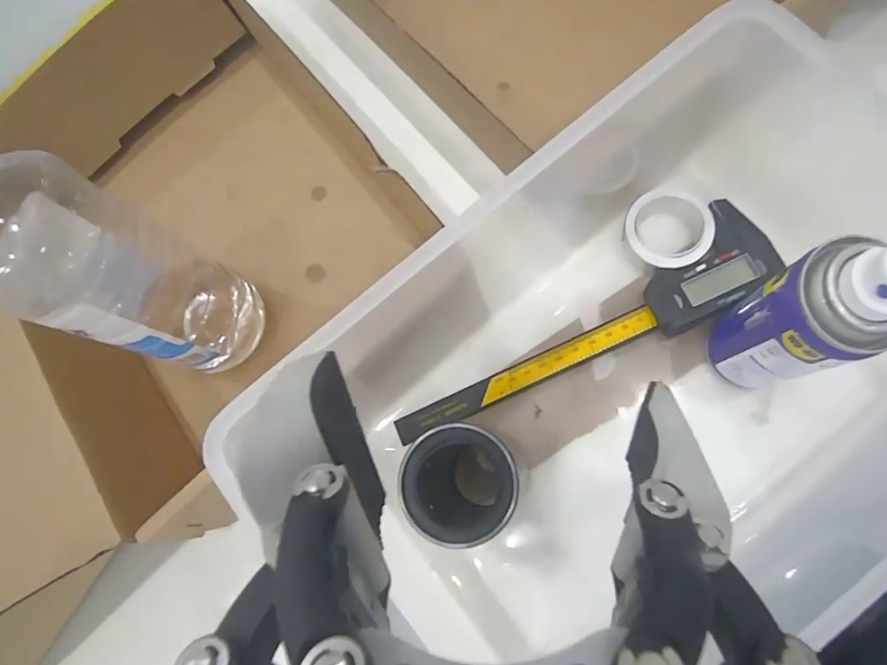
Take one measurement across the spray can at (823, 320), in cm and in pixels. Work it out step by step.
True size ≈ 4.1 cm
Opposite edges: (805, 253), (835, 365)
Size in the image = sqrt((835 - 805)^2 + (365 - 253)^2) = 116 px
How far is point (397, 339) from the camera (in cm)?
20.2
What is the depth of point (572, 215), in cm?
21.7
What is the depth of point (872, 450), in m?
0.22
